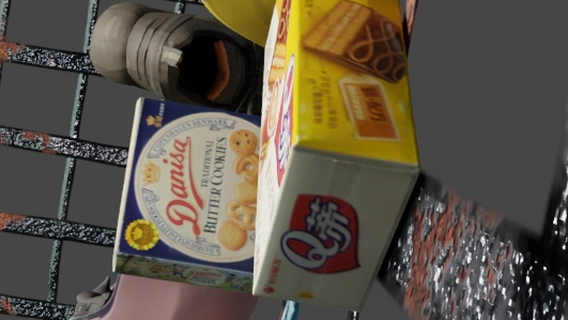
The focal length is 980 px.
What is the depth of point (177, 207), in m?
0.781
